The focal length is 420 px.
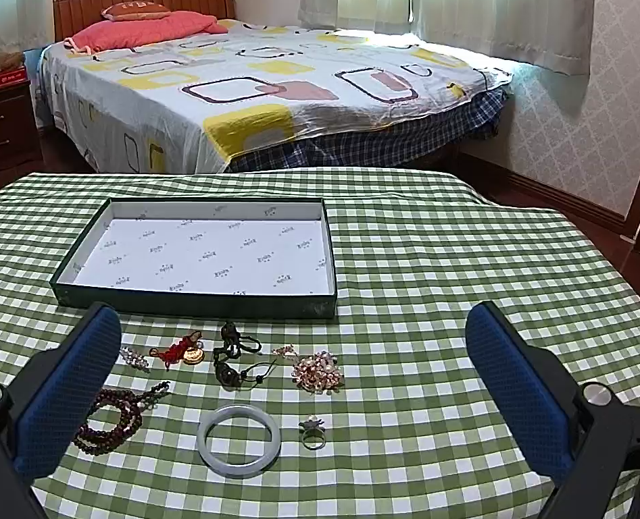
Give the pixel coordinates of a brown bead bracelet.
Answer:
(109, 424)

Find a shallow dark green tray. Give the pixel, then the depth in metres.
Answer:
(194, 299), 0.422 metres

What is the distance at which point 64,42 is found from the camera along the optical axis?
182.1 centimetres

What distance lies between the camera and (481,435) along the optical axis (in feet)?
1.083

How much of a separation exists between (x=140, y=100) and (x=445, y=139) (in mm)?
1031

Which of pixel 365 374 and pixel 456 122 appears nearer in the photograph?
pixel 365 374

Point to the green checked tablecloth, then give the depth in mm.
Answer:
[430, 241], 577 mm

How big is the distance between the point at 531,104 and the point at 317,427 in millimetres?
1741

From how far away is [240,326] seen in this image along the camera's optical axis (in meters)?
0.436

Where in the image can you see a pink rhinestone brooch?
(319, 371)

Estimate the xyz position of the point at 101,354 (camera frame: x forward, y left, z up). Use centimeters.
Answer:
(9.8, 5.7, -2.7)

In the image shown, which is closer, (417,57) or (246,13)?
(417,57)

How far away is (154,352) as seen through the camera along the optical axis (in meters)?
0.393

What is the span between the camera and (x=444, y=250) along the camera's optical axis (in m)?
0.562

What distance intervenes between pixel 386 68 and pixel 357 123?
0.458 meters

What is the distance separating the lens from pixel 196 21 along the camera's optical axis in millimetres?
2092

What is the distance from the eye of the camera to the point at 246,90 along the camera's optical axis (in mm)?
972

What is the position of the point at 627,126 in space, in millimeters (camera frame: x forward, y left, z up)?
(1304, -1279, 475)

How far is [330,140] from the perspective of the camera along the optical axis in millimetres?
988

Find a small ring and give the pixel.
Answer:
(315, 436)

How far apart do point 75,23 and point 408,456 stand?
275.7cm

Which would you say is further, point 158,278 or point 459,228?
point 459,228

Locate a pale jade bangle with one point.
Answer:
(239, 441)
